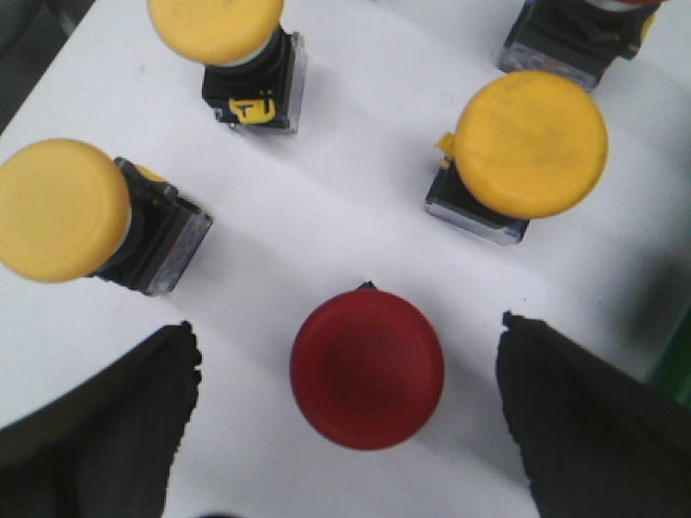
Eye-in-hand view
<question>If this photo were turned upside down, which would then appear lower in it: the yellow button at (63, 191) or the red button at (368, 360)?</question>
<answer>The yellow button</answer>
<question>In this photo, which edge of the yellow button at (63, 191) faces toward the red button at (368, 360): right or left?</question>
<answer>Right</answer>
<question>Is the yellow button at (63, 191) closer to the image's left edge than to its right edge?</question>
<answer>Yes</answer>
